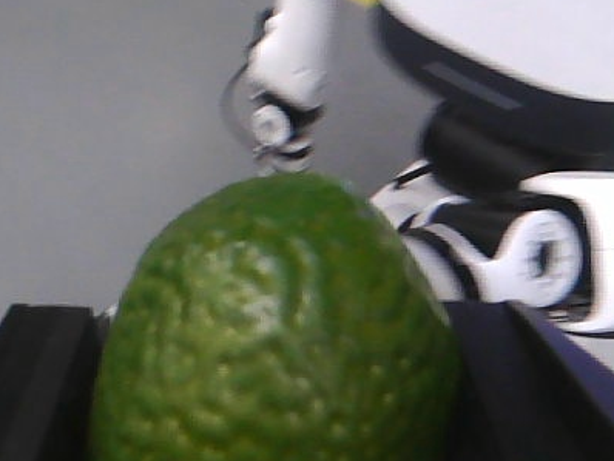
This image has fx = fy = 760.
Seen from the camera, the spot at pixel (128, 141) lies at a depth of 1.757 metres.
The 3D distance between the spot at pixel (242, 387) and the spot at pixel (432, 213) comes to 0.388 metres.
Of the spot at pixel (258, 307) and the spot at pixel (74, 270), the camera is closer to the spot at pixel (258, 307).
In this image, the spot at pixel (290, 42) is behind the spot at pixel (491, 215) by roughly 0.405 metres.
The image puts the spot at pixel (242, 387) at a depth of 0.096 metres.
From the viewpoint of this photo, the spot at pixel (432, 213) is 0.473 metres away.
